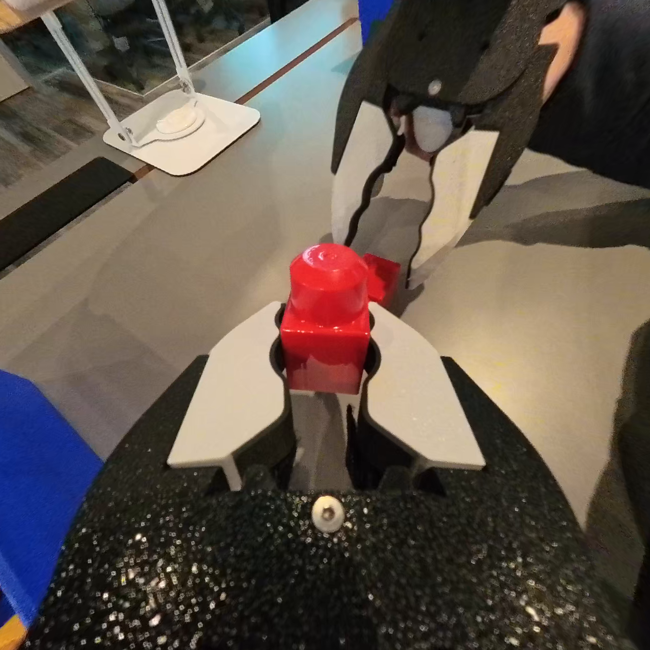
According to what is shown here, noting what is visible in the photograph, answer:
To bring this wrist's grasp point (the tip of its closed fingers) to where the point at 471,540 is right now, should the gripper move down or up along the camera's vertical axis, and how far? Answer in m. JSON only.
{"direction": "down", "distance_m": 0.046}

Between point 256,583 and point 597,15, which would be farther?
point 597,15

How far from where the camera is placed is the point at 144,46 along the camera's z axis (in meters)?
2.239

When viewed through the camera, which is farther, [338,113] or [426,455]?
[338,113]

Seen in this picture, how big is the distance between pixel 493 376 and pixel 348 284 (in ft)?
0.561

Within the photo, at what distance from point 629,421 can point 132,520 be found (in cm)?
26.7

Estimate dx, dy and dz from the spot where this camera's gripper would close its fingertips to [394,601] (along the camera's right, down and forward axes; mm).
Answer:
(10, 50, -104)

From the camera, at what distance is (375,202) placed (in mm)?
298

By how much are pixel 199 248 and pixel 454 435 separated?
0.306 metres

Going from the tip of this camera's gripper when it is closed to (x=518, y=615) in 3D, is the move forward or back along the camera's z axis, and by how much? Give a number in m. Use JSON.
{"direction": "back", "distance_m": 0.105}

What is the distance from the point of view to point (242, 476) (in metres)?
0.065

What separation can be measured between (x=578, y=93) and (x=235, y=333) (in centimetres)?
24.8

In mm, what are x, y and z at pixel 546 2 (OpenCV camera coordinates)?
(90, -132, 112)

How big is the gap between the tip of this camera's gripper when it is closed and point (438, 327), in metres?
0.122

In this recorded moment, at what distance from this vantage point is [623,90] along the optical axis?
0.162 metres

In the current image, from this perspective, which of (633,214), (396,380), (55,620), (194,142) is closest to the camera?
(55,620)

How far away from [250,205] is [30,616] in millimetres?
332

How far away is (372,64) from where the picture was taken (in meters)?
0.147

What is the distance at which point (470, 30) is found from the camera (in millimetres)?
124

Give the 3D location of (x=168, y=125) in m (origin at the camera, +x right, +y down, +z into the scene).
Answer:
(-0.235, -0.298, 0.408)

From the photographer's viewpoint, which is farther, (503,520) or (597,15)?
(597,15)

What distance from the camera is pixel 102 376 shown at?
240 mm

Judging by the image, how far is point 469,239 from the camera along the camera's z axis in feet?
0.852

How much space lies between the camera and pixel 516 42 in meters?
0.119

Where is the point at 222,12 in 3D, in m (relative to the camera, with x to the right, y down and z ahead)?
(-0.913, -2.800, 2.440)

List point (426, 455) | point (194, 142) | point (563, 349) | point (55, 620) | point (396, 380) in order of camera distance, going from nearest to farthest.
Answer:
point (55, 620) < point (426, 455) < point (396, 380) < point (563, 349) < point (194, 142)
